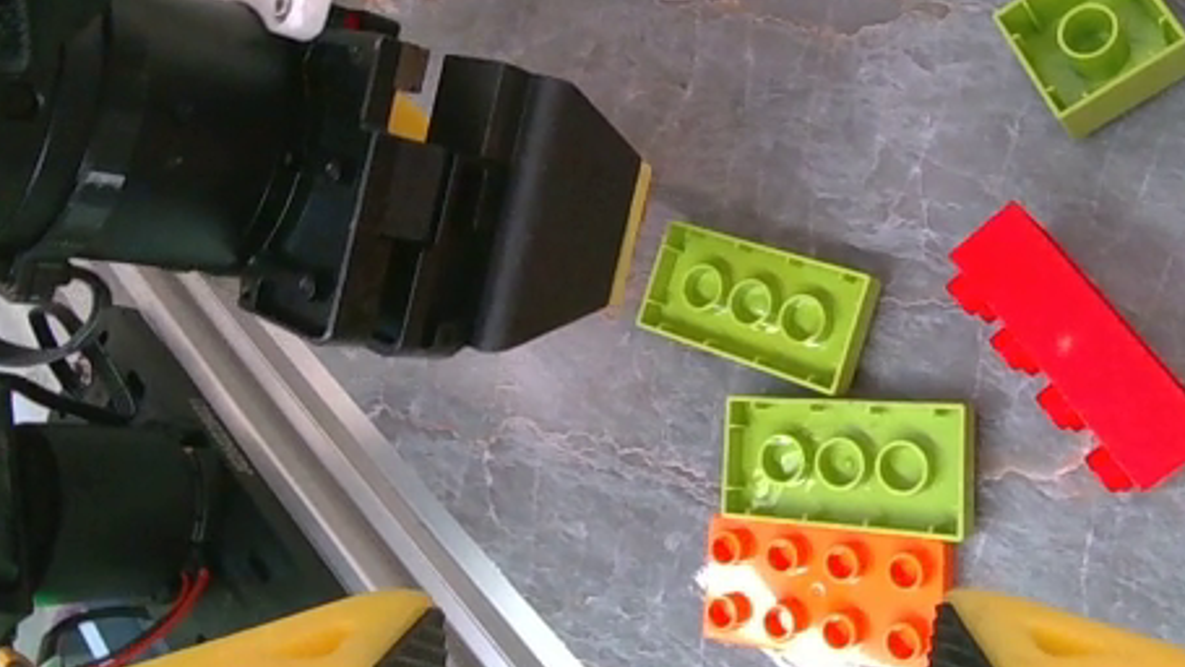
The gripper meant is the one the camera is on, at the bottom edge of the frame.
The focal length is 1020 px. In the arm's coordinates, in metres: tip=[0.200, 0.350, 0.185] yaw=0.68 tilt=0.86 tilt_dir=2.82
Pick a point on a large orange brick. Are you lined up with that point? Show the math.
Large orange brick: pixel (829, 584)
Spot straight below the gripper: (1074, 560)
Gap right in the picture ≈ -0.057 m
Gap up in the picture ≈ -0.007 m
Picture right, in the arm's axes = (cos(yaw), sin(yaw)) = (cos(0.68), sin(0.68)) = (0.778, 0.629)
Picture up, in the arm's axes = (-sin(yaw), cos(yaw)) = (-0.629, 0.778)
Move = gap right × picture right + gap up × picture up = -0.057 × (0.778, 0.629) + (-0.007) × (-0.629, 0.778) = (-0.040, -0.041) m
Target = tip + move = (0.200, 0.350) + (-0.040, -0.041) = (0.160, 0.309) m
Distance to move = √((-0.040)² + (-0.041)²) = 0.057 m
Lined up (within 0.02 m)? 0.057 ≥ 0.02, so no
